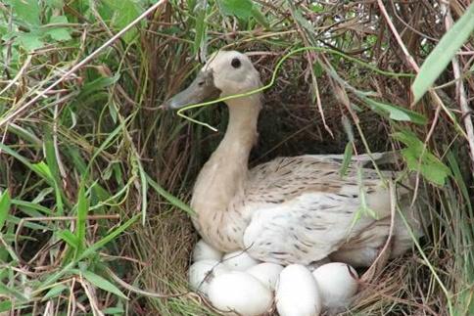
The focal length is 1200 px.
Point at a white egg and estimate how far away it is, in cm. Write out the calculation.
Pixel: (205, 274)
Endpoints: (190, 283), (222, 263)
Span in the image = sqrt((222 - 190)^2 + (283 - 263)^2) = 38 px
Actual span ≈ 3.9 cm
Distance from the camera = focal length * actual span / span in the image = 1200 * 3.9 / 38 = 123.2 cm
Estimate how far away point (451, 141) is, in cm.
115.1
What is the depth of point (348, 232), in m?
1.230
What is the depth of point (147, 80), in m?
1.240
